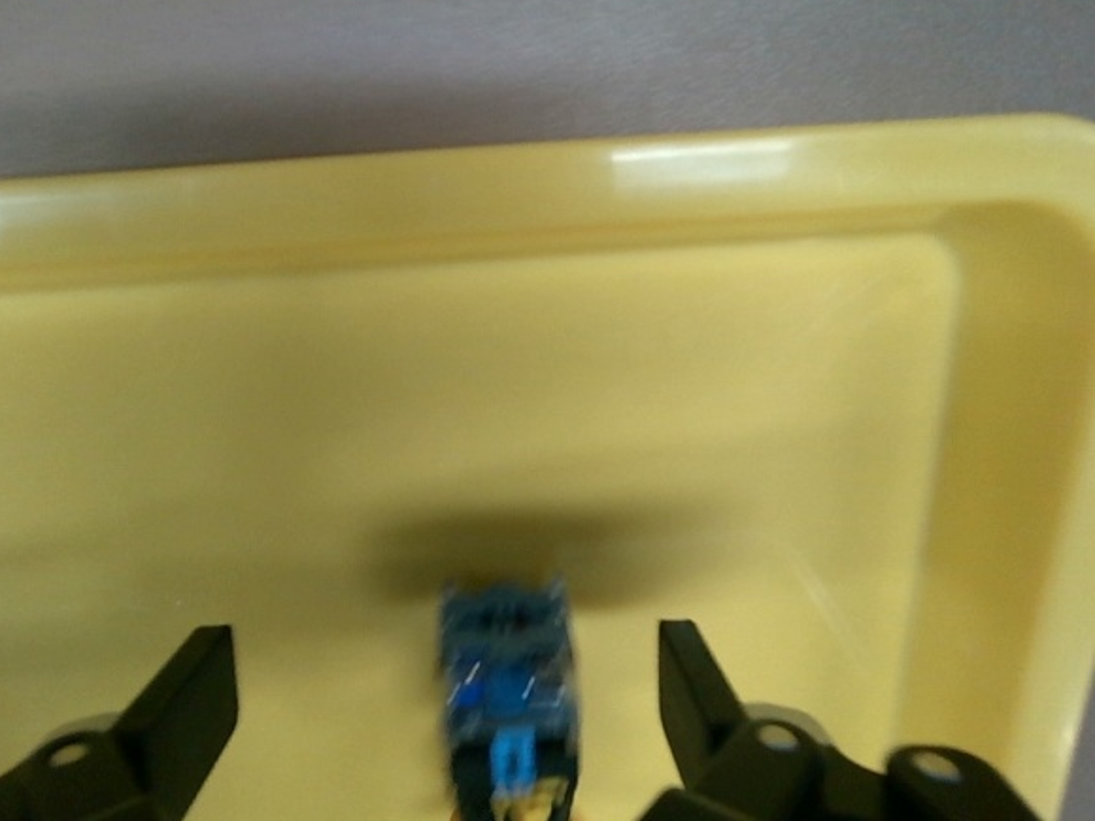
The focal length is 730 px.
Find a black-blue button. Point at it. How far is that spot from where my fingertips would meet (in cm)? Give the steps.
Where the fingertips would meet: pixel (447, 637), depth ≈ 16.4 cm
Black-blue button: pixel (505, 680), depth ≈ 15.3 cm
Forward = object depth − fingertip depth = 15.3 − 16.4 = -1.1 cm
Right of the fingertips ≈ 1.3 cm
Down from the fingertips ≈ 0.5 cm
Straight-line distance = √(forward² + right² + down²) = √((-1.1)² + 1.3² + 0.5²) = 1.8 cm
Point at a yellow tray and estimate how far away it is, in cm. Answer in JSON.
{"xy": [455, 389], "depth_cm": 16.4}
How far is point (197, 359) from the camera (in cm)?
16.0
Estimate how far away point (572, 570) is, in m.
0.181
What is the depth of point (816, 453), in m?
0.172
